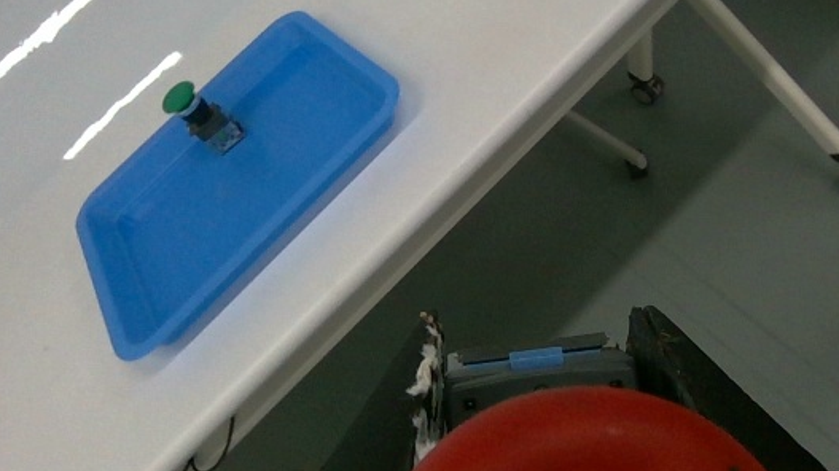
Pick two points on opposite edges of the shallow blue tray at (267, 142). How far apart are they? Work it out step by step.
True size ≈ 31.6 cm
Opposite edges: (101, 303), (359, 54)
Apparent size = √((359 − 101)² + (303 − 54)²) = 359 px
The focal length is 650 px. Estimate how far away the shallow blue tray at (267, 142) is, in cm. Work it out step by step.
Depth = focal length × true size ÷ apparent size = 650 × 31.6 ÷ 359 = 57.2 cm
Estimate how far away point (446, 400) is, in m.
0.087
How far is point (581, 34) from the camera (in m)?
0.533
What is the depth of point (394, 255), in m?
0.514
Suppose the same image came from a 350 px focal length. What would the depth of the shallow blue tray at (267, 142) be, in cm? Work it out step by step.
Depth = focal length × true size ÷ apparent size = 350 × 31.6 ÷ 359 = 30.8 cm
